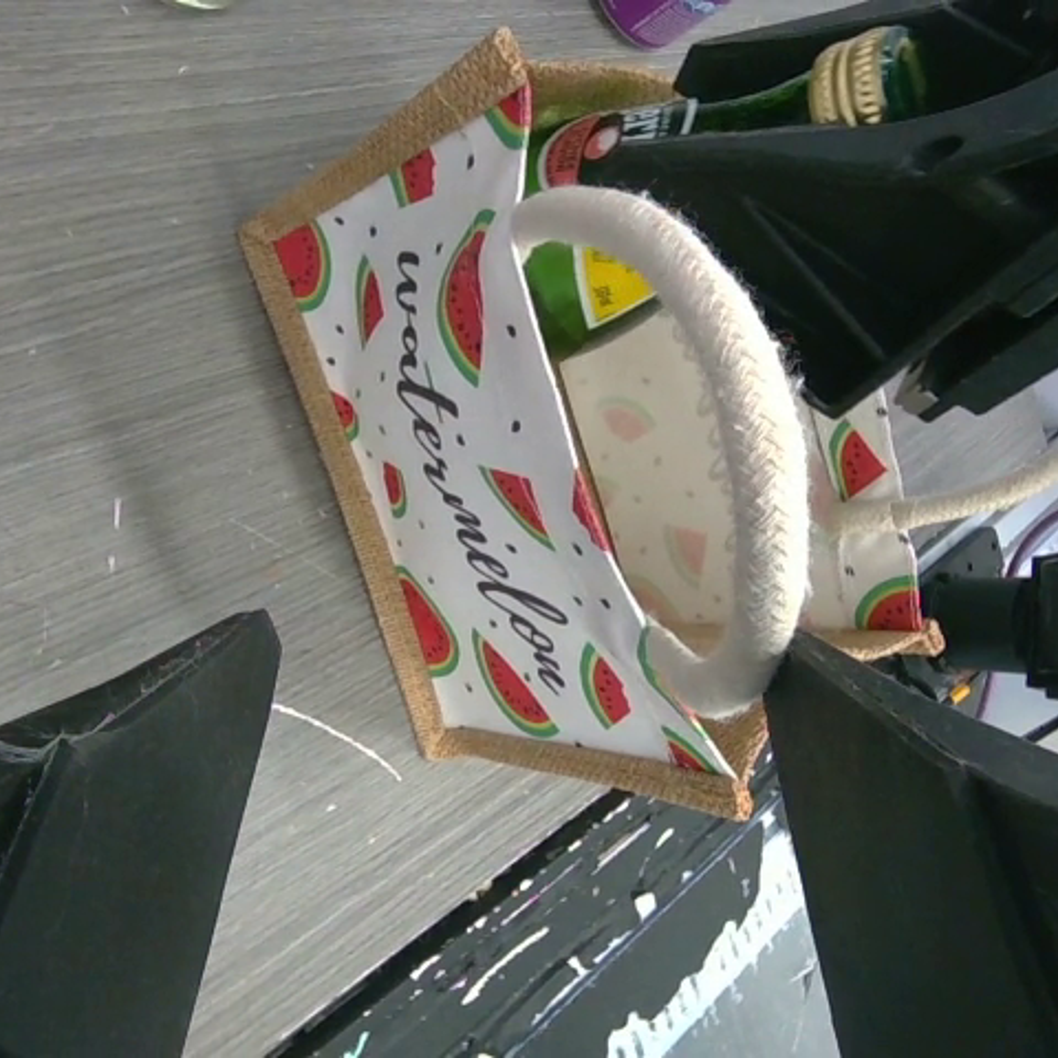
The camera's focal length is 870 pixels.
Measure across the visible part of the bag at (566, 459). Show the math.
Physical size ≈ 21.0 cm
Endpoints: (434, 85), (688, 804)
Apparent size = √((688 − 434)² + (804 − 85)²) = 763 px
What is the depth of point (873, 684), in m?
0.109
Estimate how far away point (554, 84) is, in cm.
21.9
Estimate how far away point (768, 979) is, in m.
0.473
